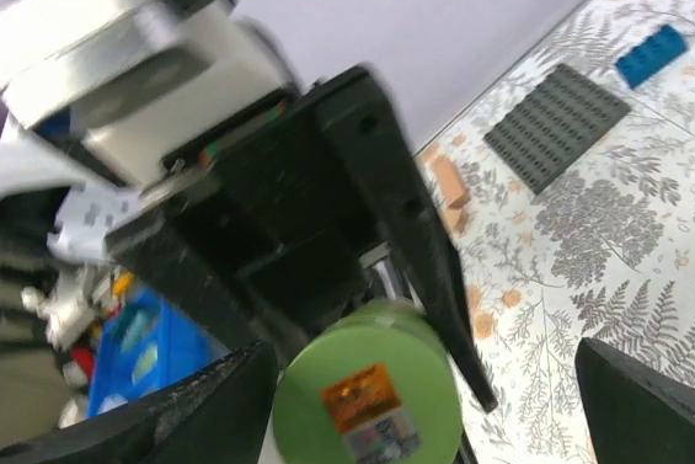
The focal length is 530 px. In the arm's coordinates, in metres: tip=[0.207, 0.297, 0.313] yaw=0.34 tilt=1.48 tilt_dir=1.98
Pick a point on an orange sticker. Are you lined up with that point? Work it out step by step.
Orange sticker: at (359, 398)
Spot straight below the gripper: (425, 349)
Gap right in the picture: about -0.008 m
Gap up in the picture: about -0.017 m
Picture right, in the arm's axes = (cos(yaw), sin(yaw)) = (cos(0.34), sin(0.34)) = (0.943, 0.333)
Picture up, in the arm's axes = (-sin(yaw), cos(yaw)) = (-0.333, 0.943)
Move = gap right * picture right + gap up * picture up = -0.008 * (0.943, 0.333) + (-0.017) * (-0.333, 0.943) = (-0.002, -0.019) m
New position = tip + move = (0.207, 0.297) + (-0.002, -0.019) = (0.205, 0.278) m
Distance to move = sqrt((-0.002)^2 + (-0.019)^2) = 0.019 m
Lined up (within 0.02 m)? 0.019 < 0.02, so yes
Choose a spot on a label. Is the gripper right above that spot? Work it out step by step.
Label: at (378, 432)
Spot straight below the gripper: (425, 349)
Gap right in the picture: about -0.008 m
Gap up in the picture: about -0.025 m
Picture right, in the arm's axes = (cos(yaw), sin(yaw)) = (cos(0.34), sin(0.34)) = (0.943, 0.333)
Picture up, in the arm's axes = (-sin(yaw), cos(yaw)) = (-0.333, 0.943)
Move = gap right * picture right + gap up * picture up = -0.008 * (0.943, 0.333) + (-0.025) * (-0.333, 0.943) = (0.001, -0.026) m
New position = tip + move = (0.207, 0.297) + (0.001, -0.026) = (0.208, 0.271) m
Distance to move = sqrt(0.001^2 + (-0.026)^2) = 0.026 m
Lined up (within 0.02 m)? 0.026 >= 0.02, so no
